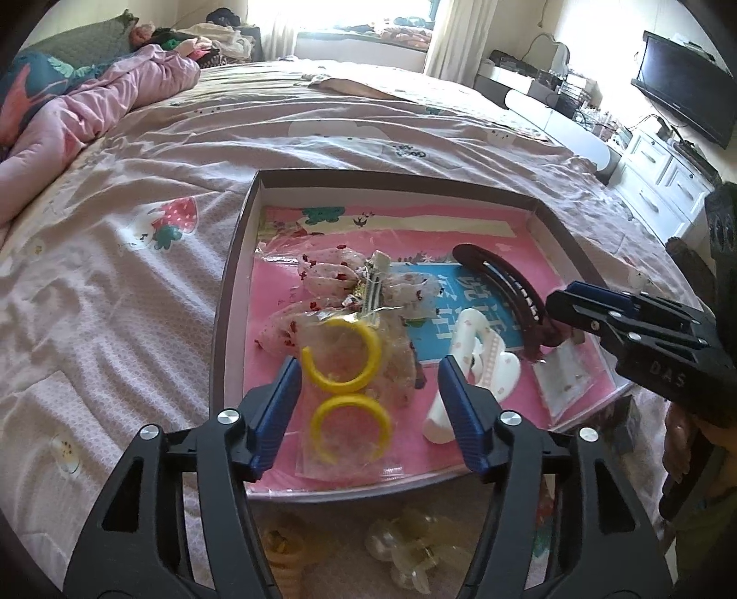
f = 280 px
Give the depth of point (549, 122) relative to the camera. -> 52.0 inches
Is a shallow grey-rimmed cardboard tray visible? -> yes
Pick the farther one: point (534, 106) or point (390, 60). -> point (390, 60)
